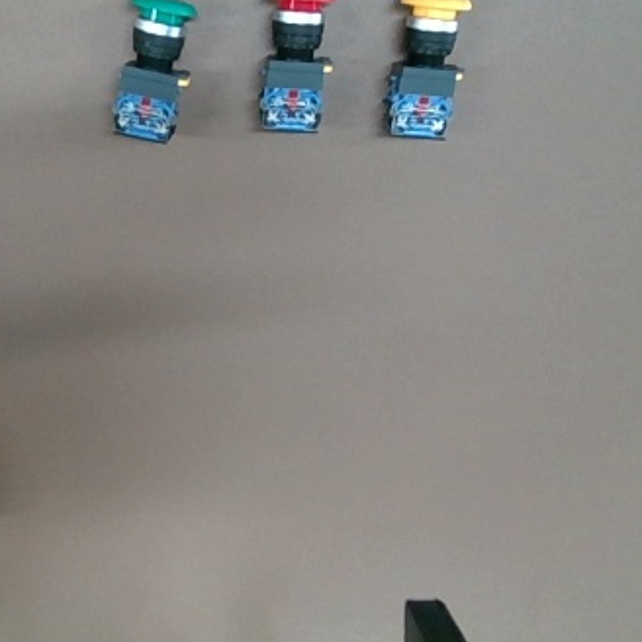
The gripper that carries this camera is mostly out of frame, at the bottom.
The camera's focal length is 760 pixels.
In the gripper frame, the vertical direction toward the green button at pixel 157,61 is up.
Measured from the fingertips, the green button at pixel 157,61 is 34.2 cm away.
